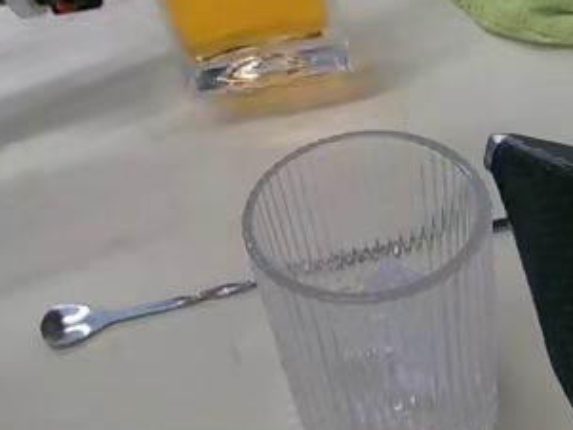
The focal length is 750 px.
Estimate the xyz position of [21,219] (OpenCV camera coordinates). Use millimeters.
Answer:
(-138, 3, 380)

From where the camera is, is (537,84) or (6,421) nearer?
(6,421)

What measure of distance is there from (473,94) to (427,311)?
0.718 ft

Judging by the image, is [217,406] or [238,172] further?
[238,172]

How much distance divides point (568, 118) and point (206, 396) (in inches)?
8.38

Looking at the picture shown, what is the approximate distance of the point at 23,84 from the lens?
0.479 m

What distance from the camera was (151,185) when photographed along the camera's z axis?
38.3 cm

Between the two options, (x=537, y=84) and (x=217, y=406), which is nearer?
(x=217, y=406)

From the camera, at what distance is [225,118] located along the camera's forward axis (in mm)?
414

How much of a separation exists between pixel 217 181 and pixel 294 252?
13.6 centimetres

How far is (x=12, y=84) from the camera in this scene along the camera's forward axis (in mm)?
482

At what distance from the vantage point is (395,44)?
43.8 centimetres

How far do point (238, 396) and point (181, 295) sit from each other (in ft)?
0.187

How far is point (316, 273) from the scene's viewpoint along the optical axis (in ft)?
0.852

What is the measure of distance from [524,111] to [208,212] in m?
0.160

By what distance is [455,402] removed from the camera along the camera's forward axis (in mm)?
237

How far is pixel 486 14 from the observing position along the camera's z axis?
1.408ft

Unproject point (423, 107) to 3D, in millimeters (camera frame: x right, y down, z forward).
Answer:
(69, -56, 394)

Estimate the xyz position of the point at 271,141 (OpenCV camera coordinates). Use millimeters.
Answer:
(-9, -38, 393)

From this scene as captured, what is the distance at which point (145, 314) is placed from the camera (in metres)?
0.323

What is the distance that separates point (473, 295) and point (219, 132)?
0.223 m
